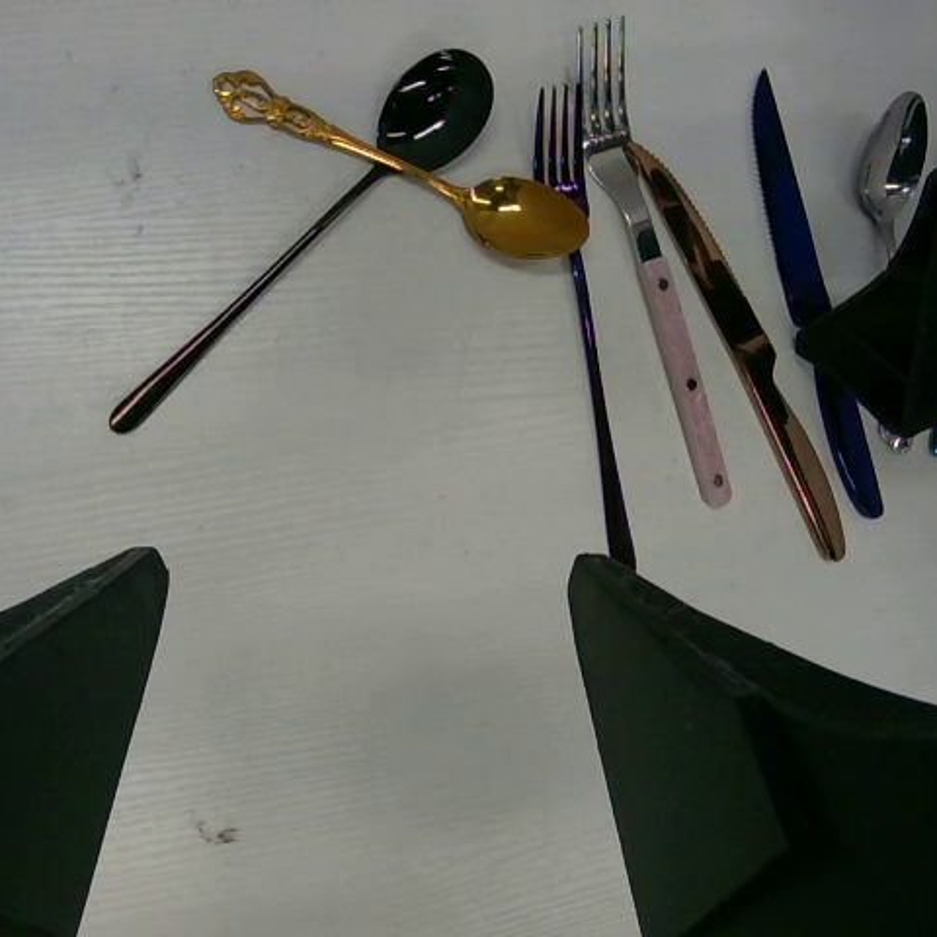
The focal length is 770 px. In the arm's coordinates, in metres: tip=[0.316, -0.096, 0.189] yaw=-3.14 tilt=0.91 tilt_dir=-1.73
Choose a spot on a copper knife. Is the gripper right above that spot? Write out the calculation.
Copper knife: pixel (746, 342)
Where the gripper would land: (300, 526)
Error right in the image ≈ 0.202 m
Error up in the image ≈ 0.084 m
Image right, in the arm's axes = (cos(yaw), sin(yaw)) = (cos(-3.14), sin(-3.14)) = (-1.000, -0.002)
Image up, in the arm's axes = (-sin(yaw), cos(yaw)) = (0.002, -1.000)
Move = error right · image right + error up · image up = 0.202 · (-1.000, -0.002) + 0.084 · (0.002, -1.000) = (-0.202, -0.084) m
New position = tip + move = (0.316, -0.096) + (-0.202, -0.084) = (0.114, -0.180) m
Length of the move = √((-0.202)² + (-0.084)²) = 0.219 m
Lined up (within 0.02 m)? 0.219 ≥ 0.02, so no
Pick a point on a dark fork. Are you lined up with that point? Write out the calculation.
Dark fork: pixel (561, 161)
Where the gripper would land: (300, 526)
Error right in the image ≈ 0.110 m
Error up in the image ≈ 0.158 m
Image right, in the arm's axes = (cos(yaw), sin(yaw)) = (cos(-3.14), sin(-3.14)) = (-1.000, -0.002)
Image up, in the arm's axes = (-sin(yaw), cos(yaw)) = (0.002, -1.000)
Move = error right · image right + error up · image up = 0.110 · (-1.000, -0.002) + 0.158 · (0.002, -1.000) = (-0.110, -0.158) m
New position = tip + move = (0.316, -0.096) + (-0.110, -0.158) = (0.206, -0.254) m
Length of the move = √((-0.110)² + (-0.158)²) = 0.193 m
Lined up (within 0.02 m)? 0.193 ≥ 0.02, so no
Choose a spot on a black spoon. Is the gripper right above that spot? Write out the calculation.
Black spoon: pixel (438, 106)
Where the gripper would land: (300, 526)
Error right in the image ≈ 0.052 m
Error up in the image ≈ 0.169 m
Image right, in the arm's axes = (cos(yaw), sin(yaw)) = (cos(-3.14), sin(-3.14)) = (-1.000, -0.002)
Image up, in the arm's axes = (-sin(yaw), cos(yaw)) = (0.002, -1.000)
Move = error right · image right + error up · image up = 0.052 · (-1.000, -0.002) + 0.169 · (0.002, -1.000) = (-0.052, -0.169) m
New position = tip + move = (0.316, -0.096) + (-0.052, -0.169) = (0.264, -0.265) m
Length of the move = √((-0.052)² + (-0.169)²) = 0.177 m
Lined up (within 0.02 m)? 0.177 ≥ 0.02, so no
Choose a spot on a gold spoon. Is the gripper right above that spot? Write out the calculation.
Gold spoon: pixel (522, 219)
Where the gripper would land: (300, 526)
Error right in the image ≈ 0.088 m
Error up in the image ≈ 0.127 m
Image right, in the arm's axes = (cos(yaw), sin(yaw)) = (cos(-3.14), sin(-3.14)) = (-1.000, -0.002)
Image up, in the arm's axes = (-sin(yaw), cos(yaw)) = (0.002, -1.000)
Move = error right · image right + error up · image up = 0.088 · (-1.000, -0.002) + 0.127 · (0.002, -1.000) = (-0.088, -0.127) m
New position = tip + move = (0.316, -0.096) + (-0.088, -0.127) = (0.228, -0.223) m
Length of the move = √((-0.088)² + (-0.127)²) = 0.155 m
Lined up (within 0.02 m)? 0.155 ≥ 0.02, so no
